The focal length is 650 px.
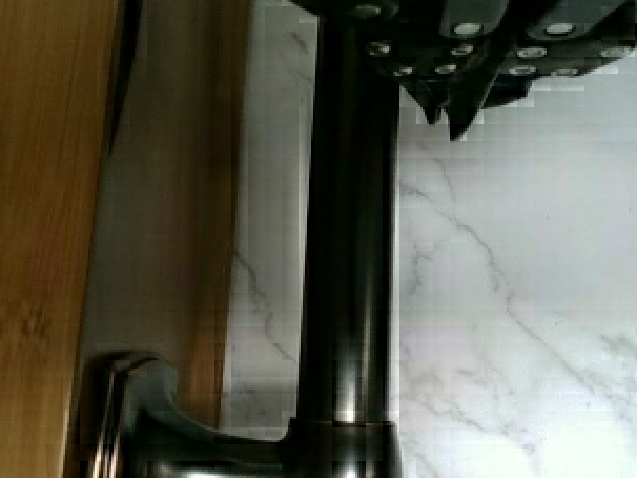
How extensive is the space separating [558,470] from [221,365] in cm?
11.6

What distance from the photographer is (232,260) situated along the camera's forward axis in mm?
226

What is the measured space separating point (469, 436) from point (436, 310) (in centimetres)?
4.3

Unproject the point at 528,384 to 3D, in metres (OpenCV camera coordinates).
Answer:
(0.071, 0.049, 0.219)

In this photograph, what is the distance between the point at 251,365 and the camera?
0.22 m

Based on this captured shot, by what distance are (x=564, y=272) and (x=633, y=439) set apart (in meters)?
0.06

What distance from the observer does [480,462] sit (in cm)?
21.5

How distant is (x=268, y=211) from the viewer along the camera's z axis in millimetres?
231

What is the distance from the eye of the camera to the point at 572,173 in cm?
23.0

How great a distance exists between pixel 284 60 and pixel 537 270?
11.8cm

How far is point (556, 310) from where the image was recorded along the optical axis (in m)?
0.22

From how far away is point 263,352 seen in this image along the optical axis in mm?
223

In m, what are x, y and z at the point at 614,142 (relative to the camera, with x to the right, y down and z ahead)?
(0.106, -0.034, 0.232)

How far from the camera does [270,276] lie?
0.23 m

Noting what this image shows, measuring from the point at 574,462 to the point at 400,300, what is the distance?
0.08 metres

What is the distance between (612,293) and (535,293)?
26 mm

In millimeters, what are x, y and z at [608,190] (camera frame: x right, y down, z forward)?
(102, -17, 229)

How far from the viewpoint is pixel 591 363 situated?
0.720 ft
